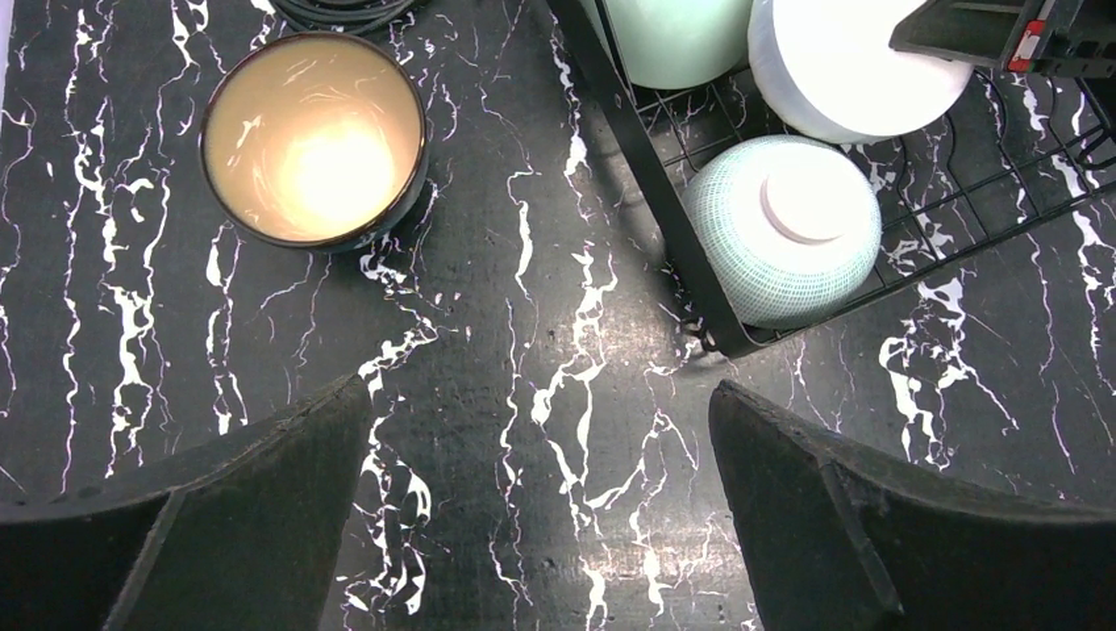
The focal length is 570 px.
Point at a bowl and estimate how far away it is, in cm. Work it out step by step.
Location: (312, 141)
Endpoints: (199, 141), (425, 141)
Size in pixels = 425 − 199 = 226 px
Physical size ≈ 12.2 cm
Depth = focal length × physical size ÷ size in pixels = 570 × 12.2 ÷ 226 = 30.8 cm
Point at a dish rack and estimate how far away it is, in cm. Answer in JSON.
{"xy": [954, 207], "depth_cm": 35.9}
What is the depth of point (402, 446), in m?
0.340
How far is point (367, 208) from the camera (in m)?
0.295
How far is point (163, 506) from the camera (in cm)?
6.9
